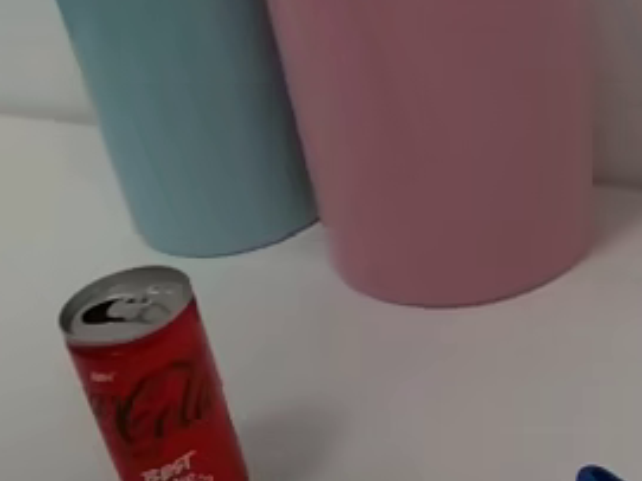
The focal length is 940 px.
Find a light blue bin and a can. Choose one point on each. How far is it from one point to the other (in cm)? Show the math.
Light blue bin: pixel (162, 1), depth ≈ 51.5 cm
Can: pixel (145, 358), depth ≈ 33.7 cm
Offset across the image ≈ 17.5 cm
Depth offset = 51.5 − 33.7 = 17.8 cm
Total distance = √(offset across the image² + depth offset²) = √(17.5² + 17.8²) = 25.0 cm
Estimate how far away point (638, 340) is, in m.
0.425
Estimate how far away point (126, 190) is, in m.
0.618
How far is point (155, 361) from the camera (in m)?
0.339
